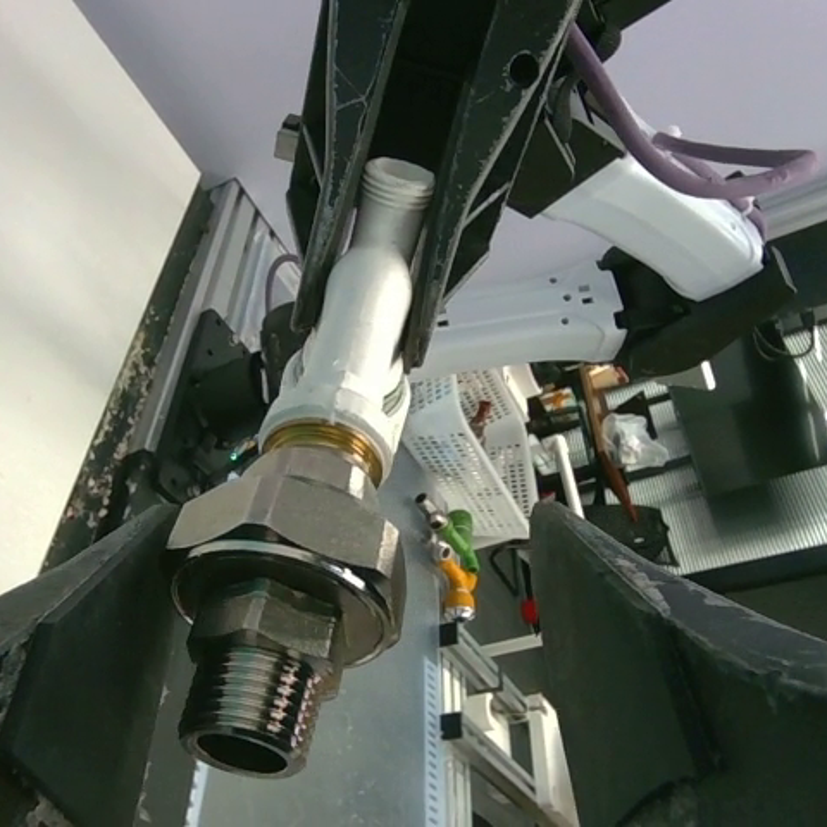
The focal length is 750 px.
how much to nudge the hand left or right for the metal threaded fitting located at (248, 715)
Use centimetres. Maybe 1.5 centimetres left.
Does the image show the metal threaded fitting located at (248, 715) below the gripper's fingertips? Yes.
